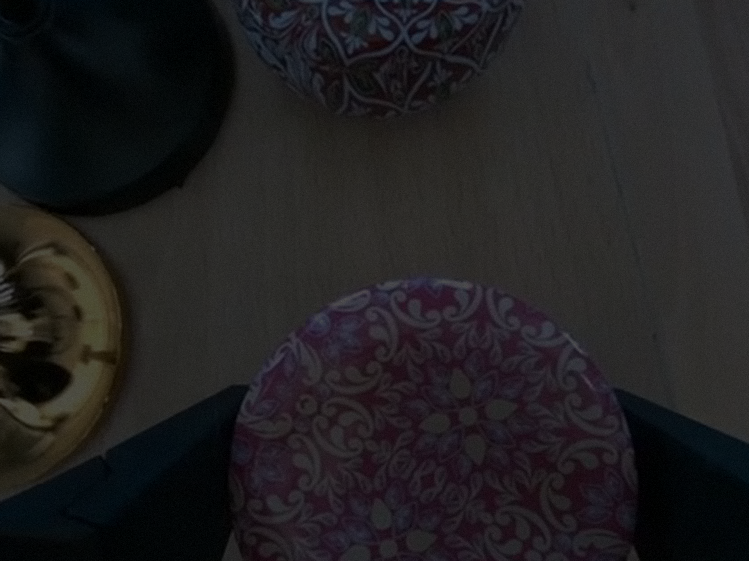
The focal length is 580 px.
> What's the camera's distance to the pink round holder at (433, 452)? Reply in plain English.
Approximately 9.0 cm.
